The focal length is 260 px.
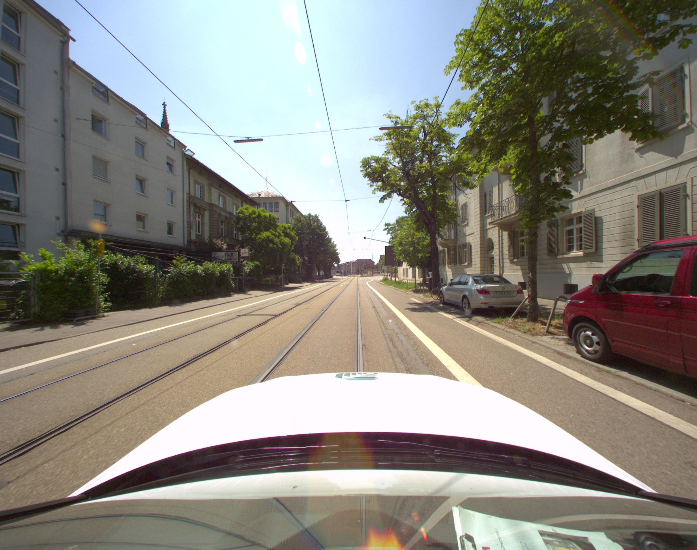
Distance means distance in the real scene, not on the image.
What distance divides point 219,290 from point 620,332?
22.0 metres

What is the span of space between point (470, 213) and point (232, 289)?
20.6 m

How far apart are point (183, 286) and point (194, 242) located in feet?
42.4

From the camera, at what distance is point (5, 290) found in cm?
842

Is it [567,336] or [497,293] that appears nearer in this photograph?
[567,336]

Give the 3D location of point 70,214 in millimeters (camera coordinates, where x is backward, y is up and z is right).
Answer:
(-15649, 3520, -16331)

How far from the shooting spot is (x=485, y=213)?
18515 mm

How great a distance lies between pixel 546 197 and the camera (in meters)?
6.86

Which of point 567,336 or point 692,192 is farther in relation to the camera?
point 692,192

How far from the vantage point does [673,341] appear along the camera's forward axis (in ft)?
10.5

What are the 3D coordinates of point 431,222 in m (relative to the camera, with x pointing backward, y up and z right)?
(-14.99, 3.01, 4.82)

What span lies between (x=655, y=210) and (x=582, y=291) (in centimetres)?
654

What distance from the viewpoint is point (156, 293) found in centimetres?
1452

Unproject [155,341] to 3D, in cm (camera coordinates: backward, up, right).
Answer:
(-639, -158, -465)

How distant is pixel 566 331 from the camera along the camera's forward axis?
16.3 feet

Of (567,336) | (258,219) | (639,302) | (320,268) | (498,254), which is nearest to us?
(639,302)

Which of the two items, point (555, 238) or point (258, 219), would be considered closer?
point (555, 238)

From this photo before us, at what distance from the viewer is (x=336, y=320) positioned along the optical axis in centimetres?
878

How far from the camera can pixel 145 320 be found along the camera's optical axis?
1048 centimetres

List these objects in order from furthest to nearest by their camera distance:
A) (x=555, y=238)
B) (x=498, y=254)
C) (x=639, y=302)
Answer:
(x=498, y=254) > (x=555, y=238) > (x=639, y=302)

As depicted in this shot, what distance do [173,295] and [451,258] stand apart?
22670 millimetres

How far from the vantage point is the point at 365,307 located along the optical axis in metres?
12.1

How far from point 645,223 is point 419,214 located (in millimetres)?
10177
